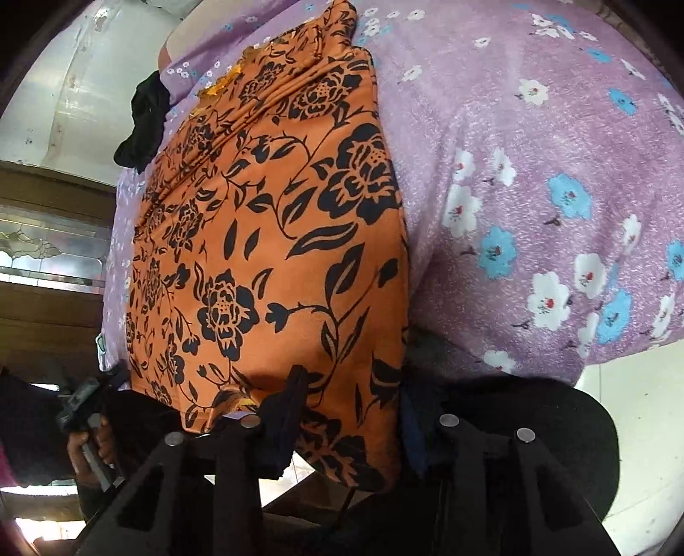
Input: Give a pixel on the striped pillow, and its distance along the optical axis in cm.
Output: No striped pillow in this image.
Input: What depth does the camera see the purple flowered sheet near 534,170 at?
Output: 9 cm.
